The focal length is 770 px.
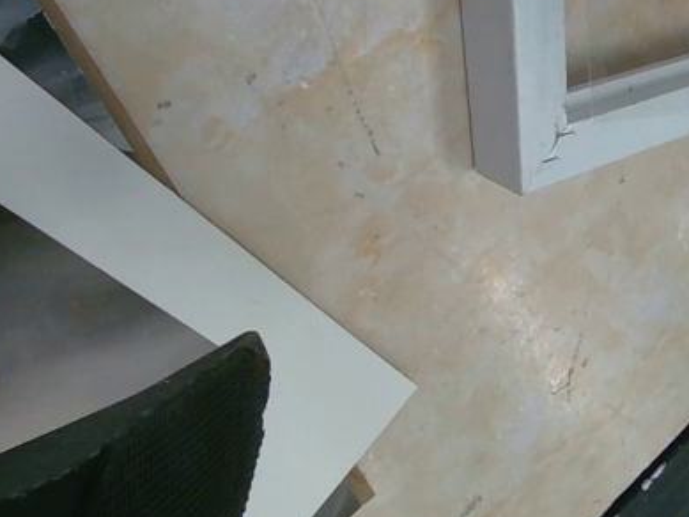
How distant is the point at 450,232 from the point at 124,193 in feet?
0.329

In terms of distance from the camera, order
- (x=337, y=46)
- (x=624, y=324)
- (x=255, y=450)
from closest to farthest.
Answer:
(x=255, y=450), (x=337, y=46), (x=624, y=324)

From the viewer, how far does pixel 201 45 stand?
19.3cm

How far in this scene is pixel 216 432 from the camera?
126 mm

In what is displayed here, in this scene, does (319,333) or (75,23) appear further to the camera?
(319,333)

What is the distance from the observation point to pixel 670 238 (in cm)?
29.9

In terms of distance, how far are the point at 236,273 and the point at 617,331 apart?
0.169 metres

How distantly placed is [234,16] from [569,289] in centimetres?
15.9

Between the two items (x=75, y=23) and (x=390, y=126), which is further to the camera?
(x=390, y=126)

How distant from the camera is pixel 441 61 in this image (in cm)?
22.2

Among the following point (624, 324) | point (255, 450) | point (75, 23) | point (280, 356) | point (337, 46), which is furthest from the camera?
point (624, 324)

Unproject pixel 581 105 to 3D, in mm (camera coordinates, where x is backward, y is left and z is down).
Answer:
(-226, -72, -47)

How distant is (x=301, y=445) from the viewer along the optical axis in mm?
251

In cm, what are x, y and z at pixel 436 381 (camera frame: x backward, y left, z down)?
(-27.0, -3.3, 4.4)

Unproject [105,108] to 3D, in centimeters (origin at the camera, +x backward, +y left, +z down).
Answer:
(-18.8, 5.3, -3.4)

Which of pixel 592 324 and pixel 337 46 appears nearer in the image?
pixel 337 46

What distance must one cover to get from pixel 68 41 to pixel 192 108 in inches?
1.20

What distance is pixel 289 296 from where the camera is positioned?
229 mm

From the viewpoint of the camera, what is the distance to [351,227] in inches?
9.09

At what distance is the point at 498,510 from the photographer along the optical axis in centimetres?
31.5

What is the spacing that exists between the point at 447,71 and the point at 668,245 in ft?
0.451

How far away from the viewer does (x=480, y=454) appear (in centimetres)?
29.6

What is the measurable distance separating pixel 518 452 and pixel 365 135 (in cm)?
15.6
